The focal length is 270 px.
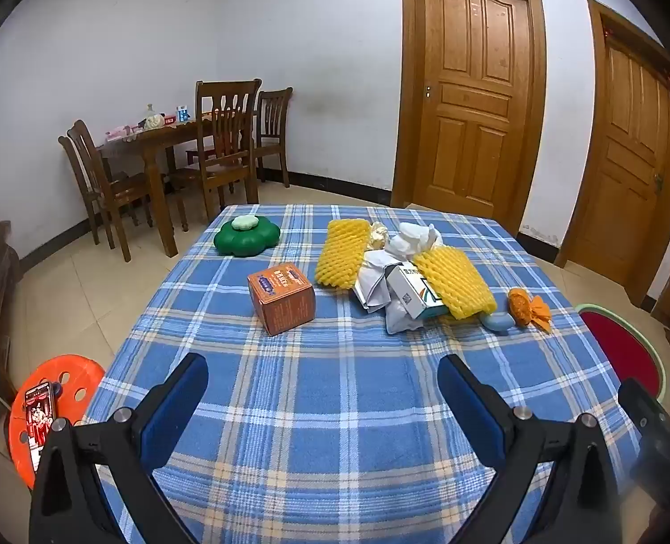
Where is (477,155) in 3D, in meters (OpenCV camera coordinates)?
(1.044, -0.853, 1.675)

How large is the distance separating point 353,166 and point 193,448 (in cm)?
215.6

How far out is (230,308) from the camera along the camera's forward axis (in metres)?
0.273

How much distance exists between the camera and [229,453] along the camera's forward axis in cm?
15.1

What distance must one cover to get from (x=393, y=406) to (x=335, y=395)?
4.7 centimetres

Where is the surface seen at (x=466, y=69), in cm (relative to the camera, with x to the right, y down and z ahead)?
(94.4, -143.1, 136.9)

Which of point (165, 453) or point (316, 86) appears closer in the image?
point (165, 453)

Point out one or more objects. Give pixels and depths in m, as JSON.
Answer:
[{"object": "orange carton", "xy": [281, 298], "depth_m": 0.231}, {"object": "desk", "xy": [328, 427], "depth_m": 0.175}, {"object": "small white medicine box", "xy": [417, 291], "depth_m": 0.229}, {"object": "pale blue scrap", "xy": [497, 322], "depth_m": 0.244}, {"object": "green flower-shaped container", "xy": [246, 238], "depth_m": 0.350}]

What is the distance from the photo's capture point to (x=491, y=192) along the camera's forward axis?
1.745 m

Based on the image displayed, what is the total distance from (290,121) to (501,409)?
2489 millimetres

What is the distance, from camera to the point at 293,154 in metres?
2.273

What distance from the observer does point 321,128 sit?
2.015m

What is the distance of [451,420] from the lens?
0.175 metres

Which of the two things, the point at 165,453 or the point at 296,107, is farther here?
the point at 296,107

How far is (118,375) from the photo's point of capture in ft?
0.600

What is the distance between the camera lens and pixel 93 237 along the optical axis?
5.329ft

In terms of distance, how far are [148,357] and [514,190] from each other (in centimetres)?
210.3

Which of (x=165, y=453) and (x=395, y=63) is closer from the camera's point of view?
(x=165, y=453)
